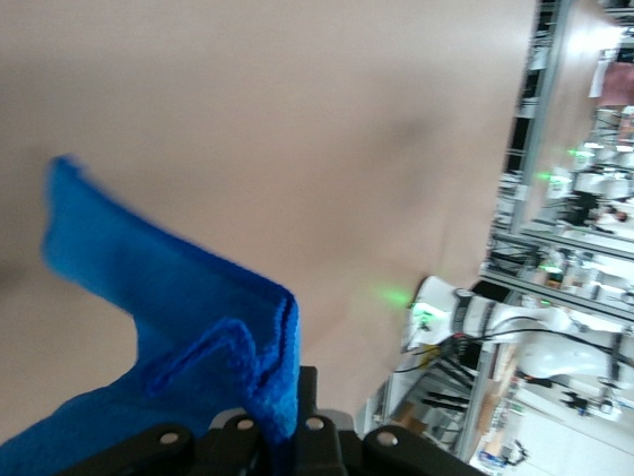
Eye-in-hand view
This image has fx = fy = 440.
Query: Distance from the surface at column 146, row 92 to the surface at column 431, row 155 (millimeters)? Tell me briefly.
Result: The distance is about 782mm.
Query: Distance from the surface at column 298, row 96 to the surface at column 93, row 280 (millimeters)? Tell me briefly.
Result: The distance is about 452mm.
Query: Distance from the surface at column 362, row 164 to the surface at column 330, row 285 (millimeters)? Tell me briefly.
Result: The distance is about 234mm.
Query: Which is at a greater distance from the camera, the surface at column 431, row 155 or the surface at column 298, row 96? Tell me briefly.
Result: Farther: the surface at column 431, row 155
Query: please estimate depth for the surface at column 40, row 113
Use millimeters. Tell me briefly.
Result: I'd say 364mm.
